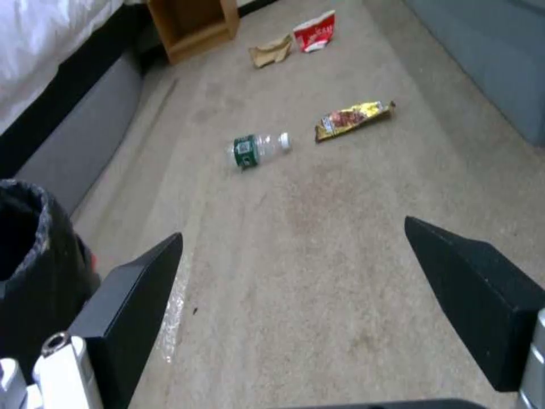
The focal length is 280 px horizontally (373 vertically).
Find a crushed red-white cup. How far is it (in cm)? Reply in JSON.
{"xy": [313, 33], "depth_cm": 110.3}
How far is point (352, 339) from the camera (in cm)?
42.1
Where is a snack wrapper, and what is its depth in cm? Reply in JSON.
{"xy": [338, 122], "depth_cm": 74.4}
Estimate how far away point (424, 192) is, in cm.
53.9
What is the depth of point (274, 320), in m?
0.481
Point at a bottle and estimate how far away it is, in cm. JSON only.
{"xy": [250, 151], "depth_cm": 74.3}
